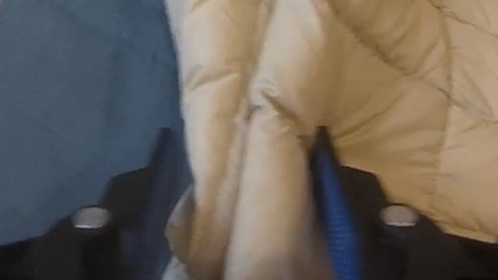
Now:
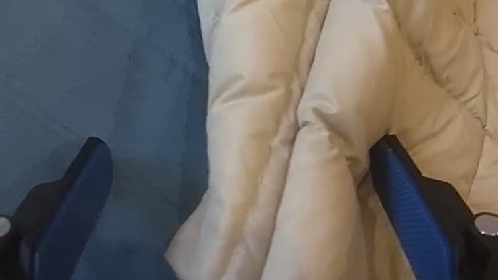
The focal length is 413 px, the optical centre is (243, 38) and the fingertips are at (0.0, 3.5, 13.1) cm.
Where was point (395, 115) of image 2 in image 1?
[337, 97]
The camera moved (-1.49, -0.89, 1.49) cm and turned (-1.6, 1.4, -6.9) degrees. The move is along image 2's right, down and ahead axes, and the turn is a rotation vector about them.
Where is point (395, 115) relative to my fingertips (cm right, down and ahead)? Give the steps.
Same point in image 1: (337, 97)
Lens distortion: too large to triangulate
Estimated depth ~ 13.5 cm
Right of the camera ~ 5.3 cm
Down from the camera ~ 2.7 cm
Offset = (right, down, depth) - fingertips = (5.3, 2.7, 13.5) - (0.0, 3.5, 13.1) = (5.3, -0.8, 0.4) cm
Between the fingers? no
